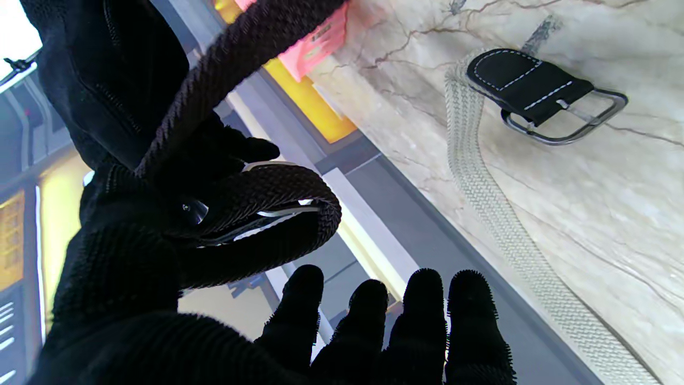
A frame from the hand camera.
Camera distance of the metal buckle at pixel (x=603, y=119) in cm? I'd say 13.4 centimeters.
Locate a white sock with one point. No white sock in view, so I can't say.
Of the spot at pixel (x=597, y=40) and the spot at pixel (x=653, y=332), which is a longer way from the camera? The spot at pixel (x=653, y=332) is further away.
